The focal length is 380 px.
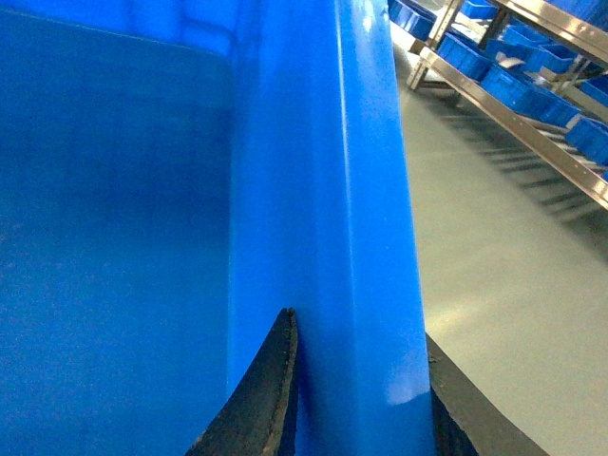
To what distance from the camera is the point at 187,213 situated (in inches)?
8.88

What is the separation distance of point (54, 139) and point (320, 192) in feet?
0.68

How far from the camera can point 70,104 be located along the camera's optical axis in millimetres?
228

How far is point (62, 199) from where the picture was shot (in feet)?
0.69

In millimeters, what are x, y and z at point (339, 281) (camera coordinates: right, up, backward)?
(6, -9, -75)

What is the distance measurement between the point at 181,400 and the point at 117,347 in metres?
0.04

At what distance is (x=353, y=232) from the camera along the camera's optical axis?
7.4 centimetres

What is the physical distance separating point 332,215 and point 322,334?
0.03m

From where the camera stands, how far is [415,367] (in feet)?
0.23

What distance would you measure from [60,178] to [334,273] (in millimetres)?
204

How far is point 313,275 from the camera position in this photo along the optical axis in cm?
8.8

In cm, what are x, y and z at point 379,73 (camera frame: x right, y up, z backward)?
(1.6, 3.7, -8.7)

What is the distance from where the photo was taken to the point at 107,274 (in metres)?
0.20

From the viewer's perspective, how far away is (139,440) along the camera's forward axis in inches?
7.08

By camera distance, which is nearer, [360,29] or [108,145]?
[360,29]

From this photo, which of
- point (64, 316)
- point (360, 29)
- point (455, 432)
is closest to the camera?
point (455, 432)

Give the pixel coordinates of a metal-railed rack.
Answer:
(540, 143)

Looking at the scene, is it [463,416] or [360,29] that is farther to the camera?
[360,29]
